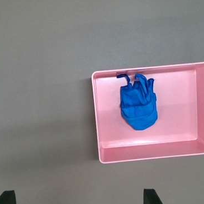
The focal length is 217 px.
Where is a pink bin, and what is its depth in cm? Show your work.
Pixel: (160, 152)
Edge pixels: (154, 67), (162, 157)
Span in pixels = √((162 - 154)² + (157 - 67)²) = 90 px
True span ≈ 25.4 cm
Depth = focal length × true span / span in pixels = 217 × 25.4 / 90 = 61.2 cm
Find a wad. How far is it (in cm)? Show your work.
Pixel: (138, 108)
Edge pixels: (120, 103), (156, 99)
Span in pixels = √((156 - 120)² + (103 - 99)²) = 36 px
True span ≈ 10.3 cm
Depth = focal length × true span / span in pixels = 217 × 10.3 / 36 = 62.1 cm
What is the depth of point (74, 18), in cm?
61.0
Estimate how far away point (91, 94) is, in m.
0.643
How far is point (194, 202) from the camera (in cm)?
69.6
